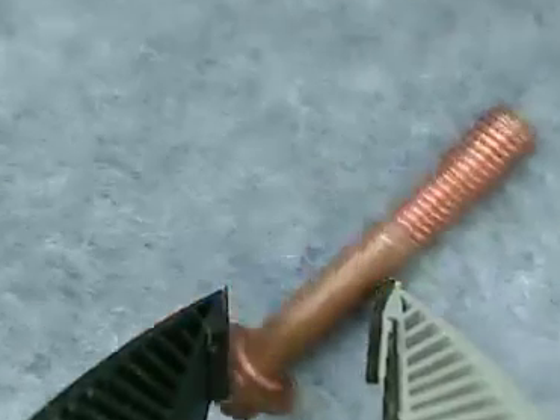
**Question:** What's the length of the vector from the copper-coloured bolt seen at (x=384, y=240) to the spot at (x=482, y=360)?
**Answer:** Around 3.0 centimeters.

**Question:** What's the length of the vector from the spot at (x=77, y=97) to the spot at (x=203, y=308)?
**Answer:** Around 4.7 centimeters.

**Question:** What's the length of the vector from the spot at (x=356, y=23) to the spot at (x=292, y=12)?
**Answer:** Around 1.2 centimeters.

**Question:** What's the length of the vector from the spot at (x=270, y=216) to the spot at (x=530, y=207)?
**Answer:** Around 4.7 centimeters.

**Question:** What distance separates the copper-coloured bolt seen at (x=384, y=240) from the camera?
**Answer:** Roughly 12.5 centimeters from the viewpoint.

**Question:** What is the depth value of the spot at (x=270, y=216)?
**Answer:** Estimated at 13.1 centimeters.

